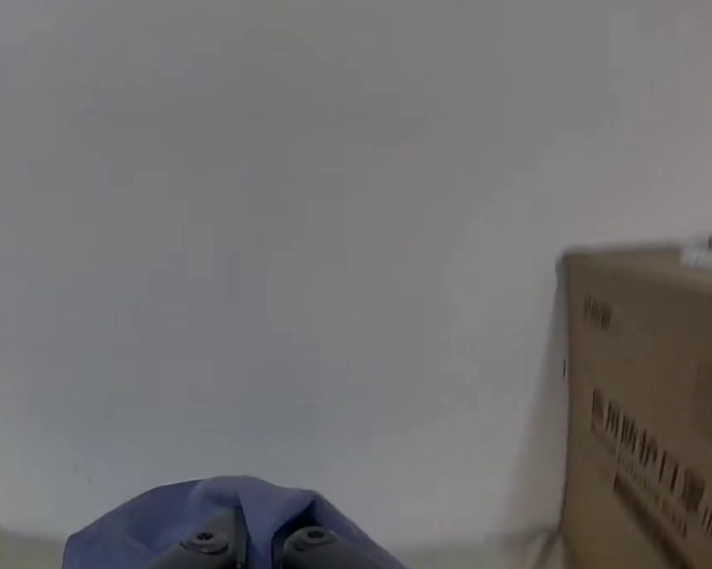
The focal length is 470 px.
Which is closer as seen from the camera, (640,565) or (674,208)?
(640,565)

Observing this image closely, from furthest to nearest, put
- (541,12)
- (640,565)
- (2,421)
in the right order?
(2,421) > (541,12) > (640,565)

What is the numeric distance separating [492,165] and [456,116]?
0.297 feet

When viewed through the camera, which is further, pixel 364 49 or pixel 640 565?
pixel 364 49

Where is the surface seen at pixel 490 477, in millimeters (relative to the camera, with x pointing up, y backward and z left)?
(-329, -759, -244)

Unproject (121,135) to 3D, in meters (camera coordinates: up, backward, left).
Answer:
(0.258, -0.694, 0.382)

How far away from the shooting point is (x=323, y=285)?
72.1cm

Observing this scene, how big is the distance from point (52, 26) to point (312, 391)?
0.83 meters

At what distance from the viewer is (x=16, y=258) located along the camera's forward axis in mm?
720

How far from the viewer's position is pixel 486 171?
0.70m

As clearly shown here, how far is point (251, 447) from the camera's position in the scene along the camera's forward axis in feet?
2.48

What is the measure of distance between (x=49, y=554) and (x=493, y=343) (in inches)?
38.46

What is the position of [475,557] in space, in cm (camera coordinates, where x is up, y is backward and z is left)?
(-46.0, -70.9, -22.4)

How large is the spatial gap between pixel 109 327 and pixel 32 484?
44.3 centimetres

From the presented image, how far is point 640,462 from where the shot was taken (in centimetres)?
42.6

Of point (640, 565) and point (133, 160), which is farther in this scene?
point (133, 160)

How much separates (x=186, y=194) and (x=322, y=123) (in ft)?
0.80

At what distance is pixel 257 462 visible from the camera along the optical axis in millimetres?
758

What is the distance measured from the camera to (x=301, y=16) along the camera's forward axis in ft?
2.19

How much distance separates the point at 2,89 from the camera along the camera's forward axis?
0.68 metres

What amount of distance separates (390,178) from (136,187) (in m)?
0.41

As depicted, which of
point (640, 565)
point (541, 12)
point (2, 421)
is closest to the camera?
point (640, 565)

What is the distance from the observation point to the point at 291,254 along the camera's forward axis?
71.6 cm
